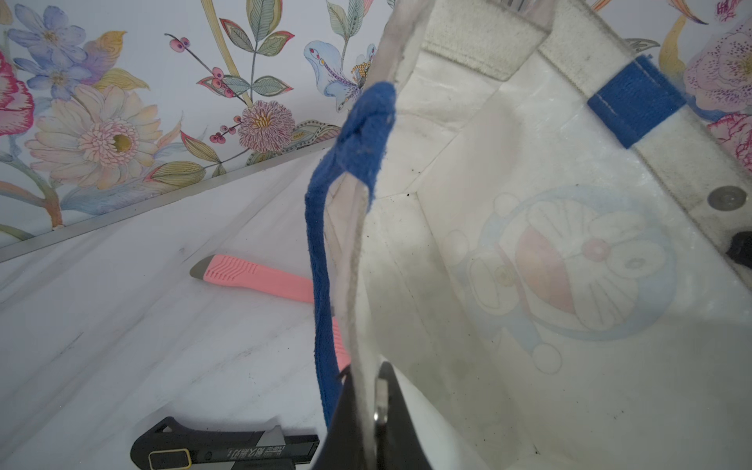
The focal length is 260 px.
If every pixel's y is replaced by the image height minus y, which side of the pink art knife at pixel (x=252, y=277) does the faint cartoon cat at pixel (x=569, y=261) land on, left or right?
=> right
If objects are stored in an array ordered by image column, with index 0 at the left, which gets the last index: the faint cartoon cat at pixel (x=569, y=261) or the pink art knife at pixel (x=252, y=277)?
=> the faint cartoon cat
